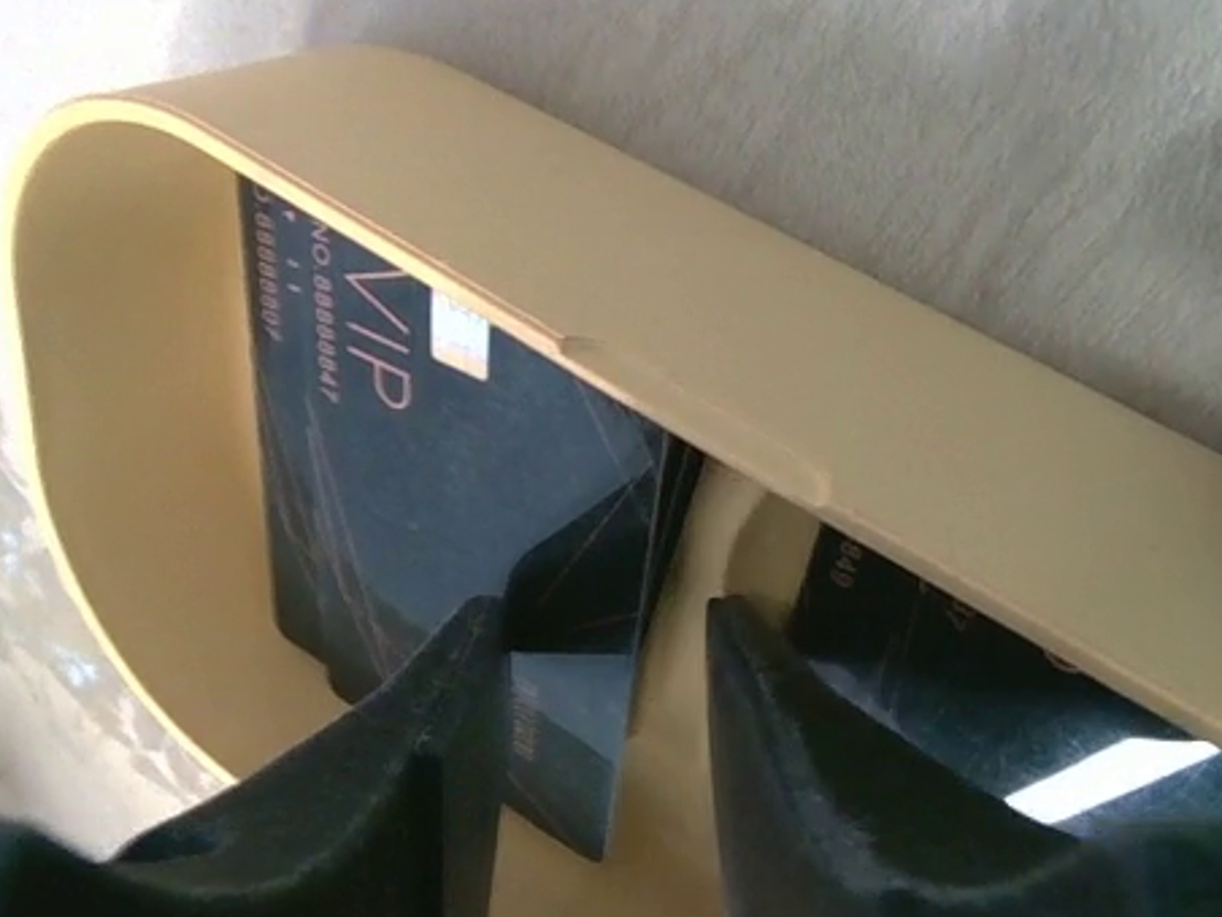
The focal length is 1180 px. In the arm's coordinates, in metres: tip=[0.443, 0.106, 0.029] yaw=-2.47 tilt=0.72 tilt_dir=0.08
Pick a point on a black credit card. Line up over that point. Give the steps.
Black credit card: at (466, 482)
Spot straight below the gripper: (606, 620)
Gap right in the picture ≈ -0.017 m
Gap up in the picture ≈ 0.017 m
Picture right, in the arm's axes = (cos(yaw), sin(yaw)) = (cos(-2.47), sin(-2.47)) = (-0.783, -0.622)
Picture up, in the arm's axes = (-sin(yaw), cos(yaw)) = (0.622, -0.783)
Move = gap right × picture right + gap up × picture up = -0.017 × (-0.783, -0.622) + 0.017 × (0.622, -0.783) = (0.024, -0.003) m
New position = tip + move = (0.443, 0.106) + (0.024, -0.003) = (0.467, 0.103) m
Distance to move = √(0.024² + (-0.003)²) = 0.024 m
Lined up before moving (within 0.02 m)? 0.024 ≥ 0.02, so no
